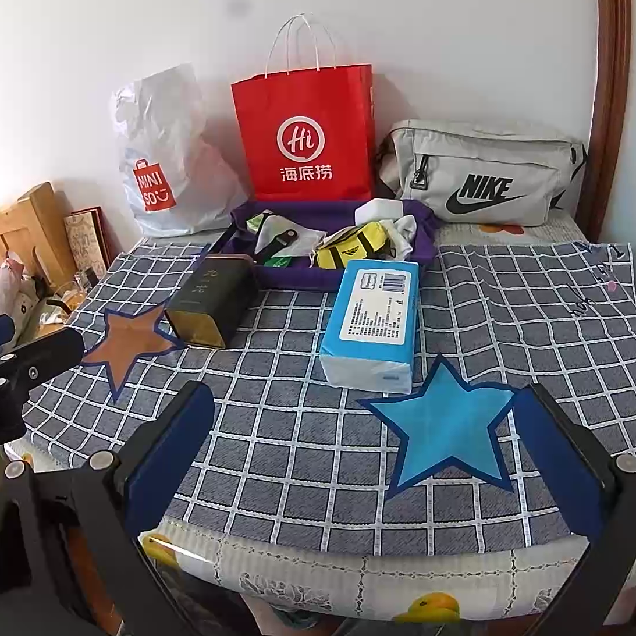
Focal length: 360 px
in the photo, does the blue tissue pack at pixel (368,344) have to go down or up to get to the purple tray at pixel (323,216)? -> Up
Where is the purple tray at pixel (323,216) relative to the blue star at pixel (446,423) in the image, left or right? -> Left
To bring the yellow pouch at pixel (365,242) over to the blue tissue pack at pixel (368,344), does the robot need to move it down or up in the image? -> Down
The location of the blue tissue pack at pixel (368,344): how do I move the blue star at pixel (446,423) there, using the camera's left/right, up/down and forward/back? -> 7.5 cm to the left, 7.7 cm up, 2.1 cm forward
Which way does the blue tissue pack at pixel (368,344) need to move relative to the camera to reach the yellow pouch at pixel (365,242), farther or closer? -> Farther
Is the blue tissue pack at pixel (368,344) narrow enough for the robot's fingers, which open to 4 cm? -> Nope
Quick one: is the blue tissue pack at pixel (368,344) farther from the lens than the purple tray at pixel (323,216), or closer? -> Closer
